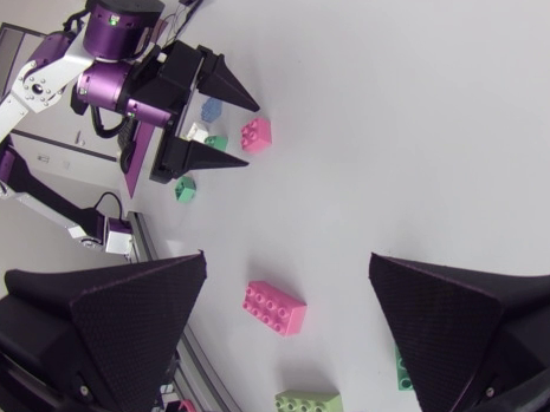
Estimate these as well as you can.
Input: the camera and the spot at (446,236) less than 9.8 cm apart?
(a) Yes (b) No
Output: b
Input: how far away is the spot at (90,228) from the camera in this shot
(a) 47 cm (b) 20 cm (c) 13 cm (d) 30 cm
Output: a
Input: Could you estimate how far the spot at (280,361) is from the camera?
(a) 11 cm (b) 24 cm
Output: b
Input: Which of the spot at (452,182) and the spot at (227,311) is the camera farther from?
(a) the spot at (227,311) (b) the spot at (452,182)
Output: a
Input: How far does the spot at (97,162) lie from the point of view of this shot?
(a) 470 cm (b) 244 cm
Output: b
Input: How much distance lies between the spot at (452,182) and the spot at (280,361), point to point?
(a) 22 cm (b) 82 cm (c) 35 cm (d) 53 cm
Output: a
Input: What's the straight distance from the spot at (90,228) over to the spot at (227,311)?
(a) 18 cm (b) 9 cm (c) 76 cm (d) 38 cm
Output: d
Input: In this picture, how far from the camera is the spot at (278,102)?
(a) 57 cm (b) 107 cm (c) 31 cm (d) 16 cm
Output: c
